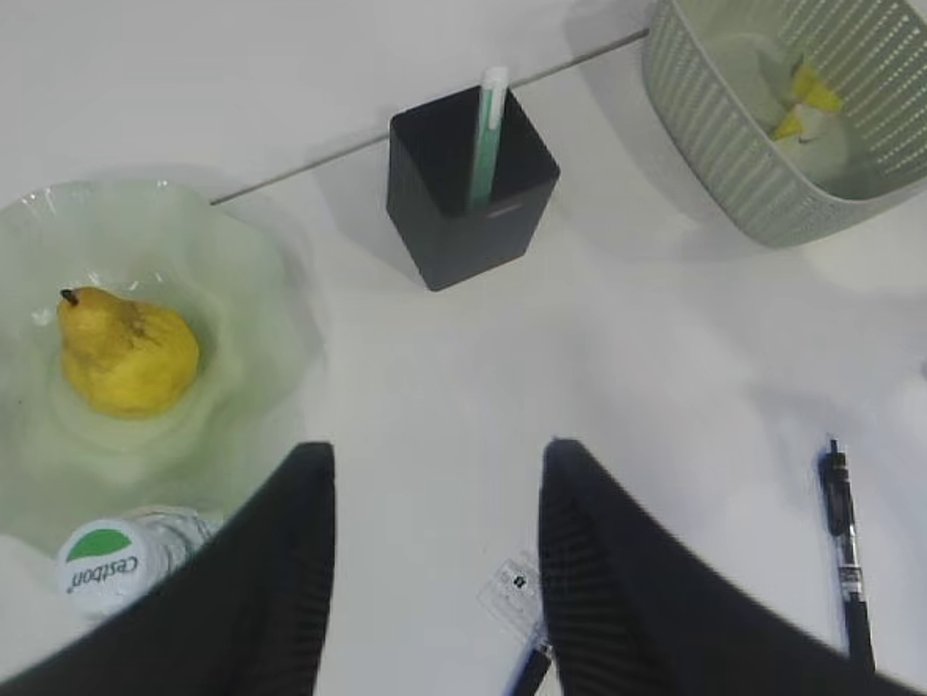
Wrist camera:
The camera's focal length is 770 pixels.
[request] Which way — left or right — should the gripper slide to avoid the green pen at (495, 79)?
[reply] Left
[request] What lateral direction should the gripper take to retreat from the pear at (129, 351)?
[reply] Right
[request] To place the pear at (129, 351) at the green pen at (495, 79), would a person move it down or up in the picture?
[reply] Up
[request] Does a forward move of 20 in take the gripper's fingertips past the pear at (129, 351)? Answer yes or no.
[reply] Yes
